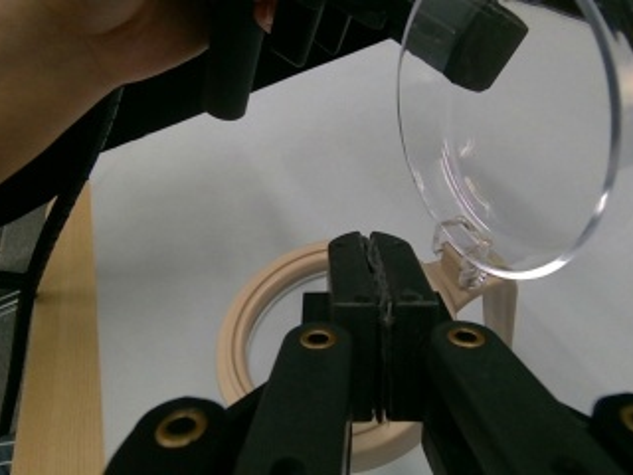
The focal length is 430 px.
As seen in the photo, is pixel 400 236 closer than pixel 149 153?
Yes

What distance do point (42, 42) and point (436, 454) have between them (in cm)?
21.0

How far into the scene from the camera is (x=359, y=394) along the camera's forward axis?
0.252 ft

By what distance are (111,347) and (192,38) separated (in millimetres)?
188

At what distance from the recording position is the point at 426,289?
0.080m

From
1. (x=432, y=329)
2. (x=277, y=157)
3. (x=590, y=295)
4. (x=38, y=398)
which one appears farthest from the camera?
(x=277, y=157)

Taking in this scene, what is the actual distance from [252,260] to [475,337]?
234 mm

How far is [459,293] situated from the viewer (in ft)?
0.460

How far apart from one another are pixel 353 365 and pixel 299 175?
11.25 inches

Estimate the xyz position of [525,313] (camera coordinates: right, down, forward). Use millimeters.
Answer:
(111, 40, 224)

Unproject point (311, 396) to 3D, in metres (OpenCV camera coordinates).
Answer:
(-0.001, 0.021, 0.056)

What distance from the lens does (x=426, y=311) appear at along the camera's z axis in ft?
0.246

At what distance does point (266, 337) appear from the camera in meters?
0.250

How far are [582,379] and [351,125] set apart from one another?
26.0cm

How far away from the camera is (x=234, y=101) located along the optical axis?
0.716ft

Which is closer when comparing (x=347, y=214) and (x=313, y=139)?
(x=347, y=214)

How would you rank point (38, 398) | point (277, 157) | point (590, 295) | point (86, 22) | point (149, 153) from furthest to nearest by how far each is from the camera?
point (149, 153) > point (277, 157) > point (38, 398) > point (590, 295) > point (86, 22)

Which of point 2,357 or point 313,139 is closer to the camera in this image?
point 313,139

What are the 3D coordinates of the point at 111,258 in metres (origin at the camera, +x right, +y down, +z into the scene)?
(-0.152, 0.015, 0.323)

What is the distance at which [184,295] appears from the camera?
0.931 feet

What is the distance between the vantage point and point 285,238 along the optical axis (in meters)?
0.301

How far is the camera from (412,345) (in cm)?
7.5

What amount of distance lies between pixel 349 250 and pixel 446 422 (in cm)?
4.8
